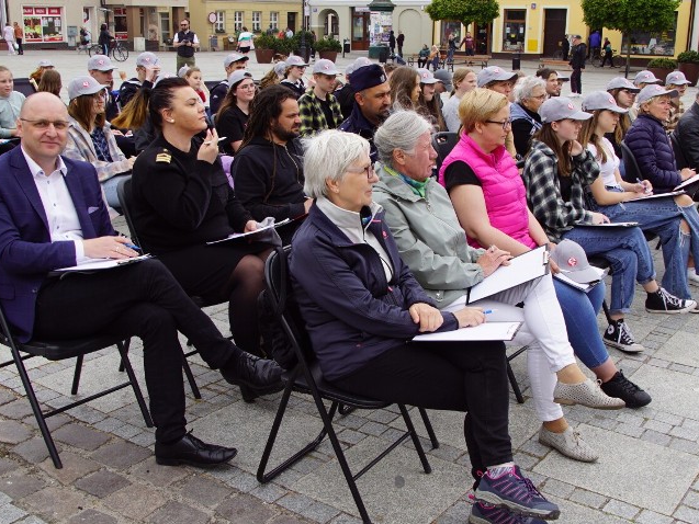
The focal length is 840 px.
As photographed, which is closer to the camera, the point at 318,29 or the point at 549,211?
the point at 549,211

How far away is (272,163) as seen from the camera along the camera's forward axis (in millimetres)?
4914

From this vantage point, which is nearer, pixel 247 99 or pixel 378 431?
pixel 378 431

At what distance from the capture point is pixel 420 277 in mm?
3792

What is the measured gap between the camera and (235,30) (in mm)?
55594

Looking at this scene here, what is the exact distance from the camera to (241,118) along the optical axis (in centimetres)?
721

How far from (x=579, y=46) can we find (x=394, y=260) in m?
26.6

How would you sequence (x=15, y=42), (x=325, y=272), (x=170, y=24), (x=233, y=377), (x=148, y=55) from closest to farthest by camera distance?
(x=325, y=272)
(x=233, y=377)
(x=148, y=55)
(x=15, y=42)
(x=170, y=24)

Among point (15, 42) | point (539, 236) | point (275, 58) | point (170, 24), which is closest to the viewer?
point (539, 236)

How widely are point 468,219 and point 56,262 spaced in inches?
80.3

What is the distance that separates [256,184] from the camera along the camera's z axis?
16.0 ft

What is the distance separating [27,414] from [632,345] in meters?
3.45

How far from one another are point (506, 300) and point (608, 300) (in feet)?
7.90

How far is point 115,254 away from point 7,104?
665cm

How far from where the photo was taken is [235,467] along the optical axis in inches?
147

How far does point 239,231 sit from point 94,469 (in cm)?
161

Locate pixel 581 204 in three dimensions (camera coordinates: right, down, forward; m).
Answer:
(1.48, -0.37, 5.33)

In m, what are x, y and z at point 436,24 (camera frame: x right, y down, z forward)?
(5.12, -14.03, 49.40)

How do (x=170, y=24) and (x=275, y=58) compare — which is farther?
(x=170, y=24)

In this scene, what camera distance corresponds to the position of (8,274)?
12.0 ft

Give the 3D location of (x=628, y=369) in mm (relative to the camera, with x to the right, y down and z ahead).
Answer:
(1631, 633, 4870)

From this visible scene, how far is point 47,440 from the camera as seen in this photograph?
3.71m

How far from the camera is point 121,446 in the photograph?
3.89 metres
